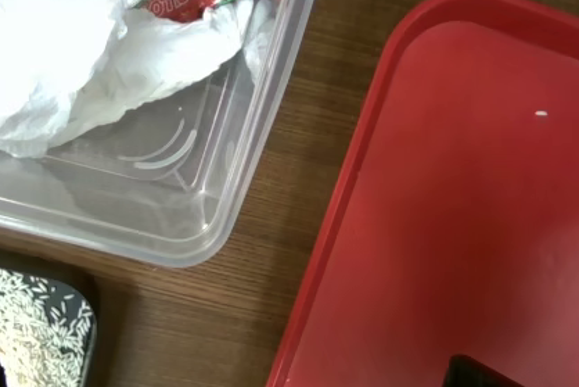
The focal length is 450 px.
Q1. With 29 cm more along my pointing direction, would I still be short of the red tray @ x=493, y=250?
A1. no

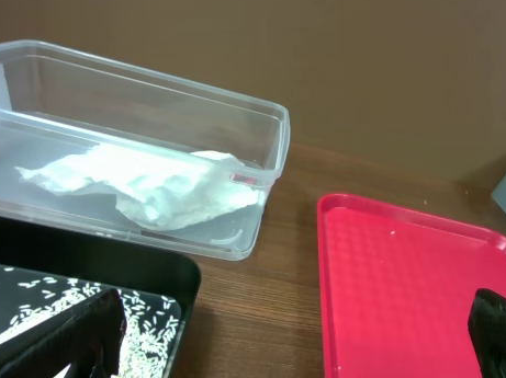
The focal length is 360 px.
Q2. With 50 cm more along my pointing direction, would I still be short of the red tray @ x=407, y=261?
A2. no

